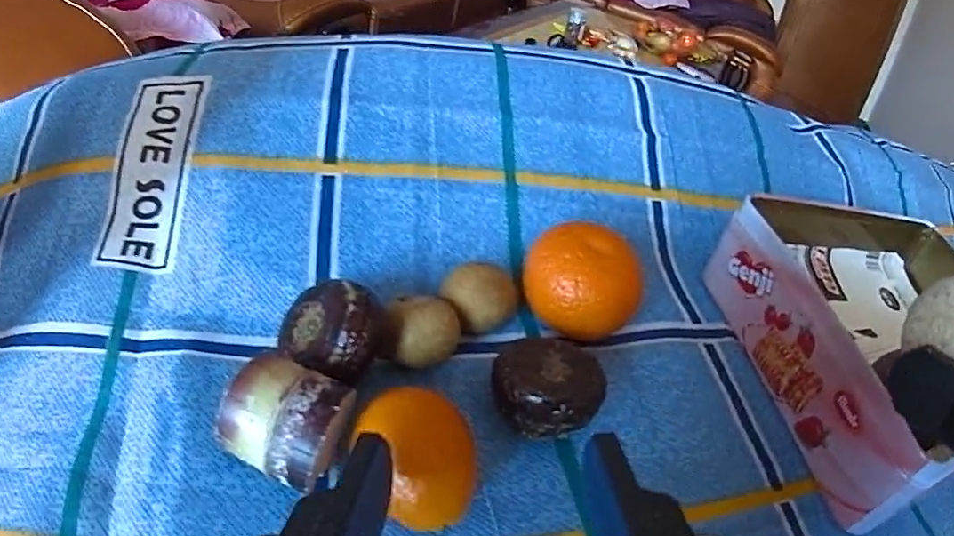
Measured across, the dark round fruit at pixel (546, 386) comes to 4 centimeters.
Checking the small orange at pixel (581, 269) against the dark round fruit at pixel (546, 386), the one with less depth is the dark round fruit.
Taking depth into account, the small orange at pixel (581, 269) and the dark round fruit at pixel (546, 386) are 5 centimeters apart.
